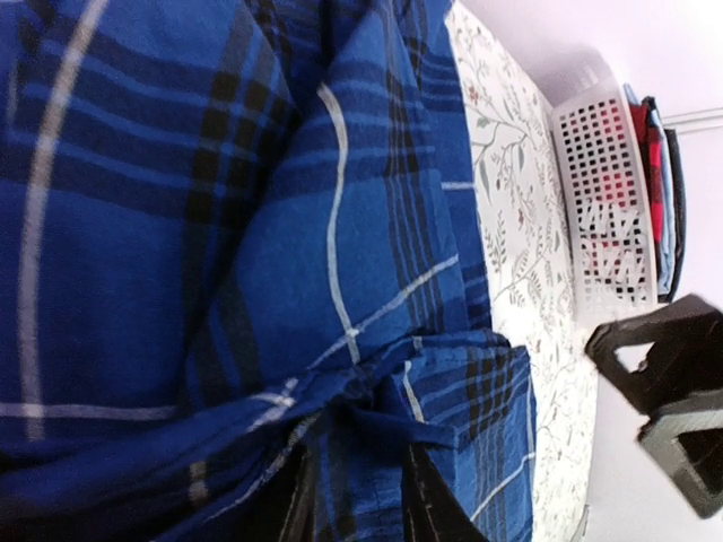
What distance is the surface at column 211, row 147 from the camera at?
8.5 centimeters.
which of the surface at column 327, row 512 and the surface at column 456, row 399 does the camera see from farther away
The surface at column 456, row 399.
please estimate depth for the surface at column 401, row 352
13.3 centimeters.
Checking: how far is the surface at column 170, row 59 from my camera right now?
7.6 centimeters.
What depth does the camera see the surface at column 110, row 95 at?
6.7 centimeters.
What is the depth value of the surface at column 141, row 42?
7.1 centimeters.
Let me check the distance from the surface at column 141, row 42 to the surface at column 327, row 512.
13.2 centimeters.
